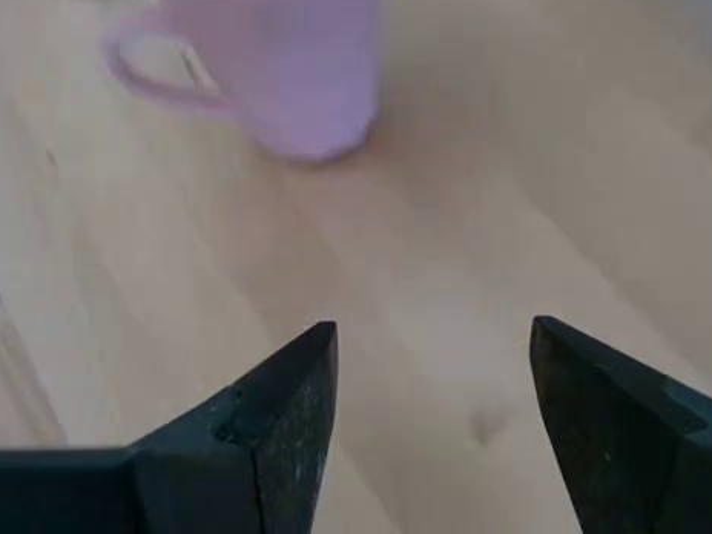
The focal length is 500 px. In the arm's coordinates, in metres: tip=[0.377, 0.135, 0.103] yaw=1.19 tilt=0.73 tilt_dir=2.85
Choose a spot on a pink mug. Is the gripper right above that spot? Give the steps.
Pink mug: at (290, 59)
Spot straight below the gripper: (433, 398)
Offset right in the image ~ -0.051 m
Offset up in the image ~ 0.115 m
Image right, in the arm's axes = (cos(yaw), sin(yaw)) = (cos(1.19), sin(1.19)) = (0.372, 0.928)
Image up, in the arm's axes = (-sin(yaw), cos(yaw)) = (-0.928, 0.372)
Move = offset right * image right + offset up * image up = -0.051 * (0.372, 0.928) + 0.115 * (-0.928, 0.372) = (-0.126, -0.005) m
Goal = tip + move = (0.377, 0.135) + (-0.126, -0.005) = (0.251, 0.130) m
Length of the move = sqrt((-0.126)**2 + (-0.005)**2) = 0.126 m
Lined up (within 0.02 m)? 0.126 >= 0.02, so no
